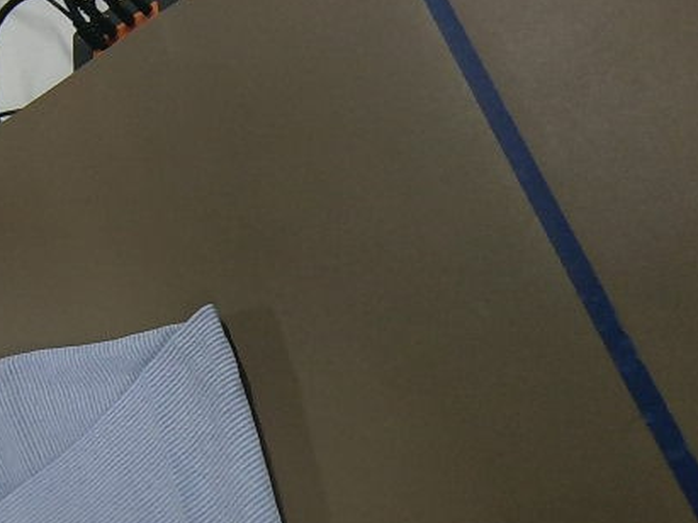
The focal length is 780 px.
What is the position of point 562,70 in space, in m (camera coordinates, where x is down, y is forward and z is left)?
(-0.085, 0.355, -0.095)

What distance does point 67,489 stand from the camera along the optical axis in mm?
395

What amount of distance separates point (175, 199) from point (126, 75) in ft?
0.280

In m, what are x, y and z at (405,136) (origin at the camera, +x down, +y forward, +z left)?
(-0.059, 0.375, -0.026)

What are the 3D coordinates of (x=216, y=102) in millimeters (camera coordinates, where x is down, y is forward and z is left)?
(-84, 419, 70)

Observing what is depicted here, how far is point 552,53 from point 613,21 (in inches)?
1.13

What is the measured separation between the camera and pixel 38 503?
39.9 centimetres

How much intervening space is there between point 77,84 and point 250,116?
12.0cm

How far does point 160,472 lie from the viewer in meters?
0.378

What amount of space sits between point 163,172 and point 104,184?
38 millimetres

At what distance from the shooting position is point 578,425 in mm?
319

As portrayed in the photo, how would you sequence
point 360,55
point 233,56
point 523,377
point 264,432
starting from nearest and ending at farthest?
1. point 523,377
2. point 264,432
3. point 360,55
4. point 233,56

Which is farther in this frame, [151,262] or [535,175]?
[151,262]

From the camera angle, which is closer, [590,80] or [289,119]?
[590,80]

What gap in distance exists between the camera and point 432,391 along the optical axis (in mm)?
343

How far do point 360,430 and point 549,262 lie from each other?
0.364 ft

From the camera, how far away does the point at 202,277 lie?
0.398 metres

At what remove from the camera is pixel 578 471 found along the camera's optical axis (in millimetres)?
315

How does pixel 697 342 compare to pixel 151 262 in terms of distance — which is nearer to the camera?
pixel 697 342

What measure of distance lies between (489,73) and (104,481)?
273mm

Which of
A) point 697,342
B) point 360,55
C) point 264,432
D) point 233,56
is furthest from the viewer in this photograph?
point 233,56

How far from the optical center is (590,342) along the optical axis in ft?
1.065

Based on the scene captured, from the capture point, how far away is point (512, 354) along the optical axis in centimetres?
33.5
